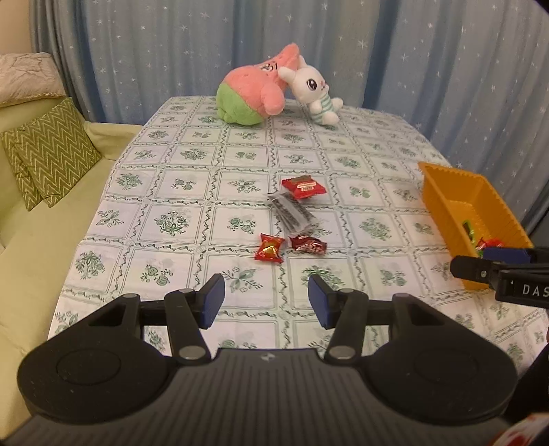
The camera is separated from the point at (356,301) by 3.6 in.
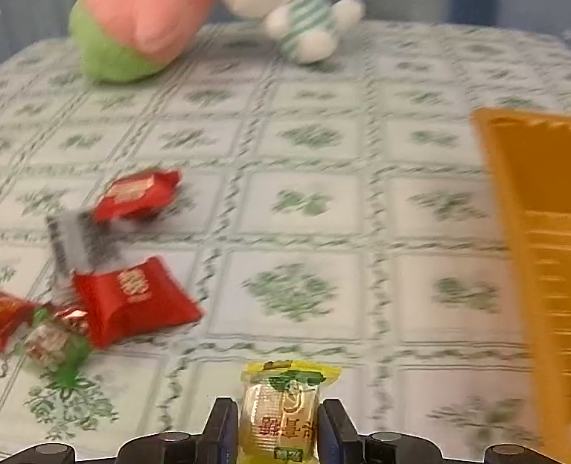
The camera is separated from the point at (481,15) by 30.8 in.
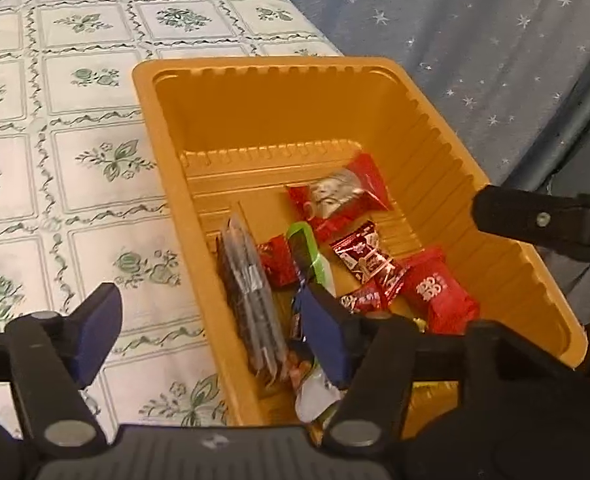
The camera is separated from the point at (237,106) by 13.0 in.
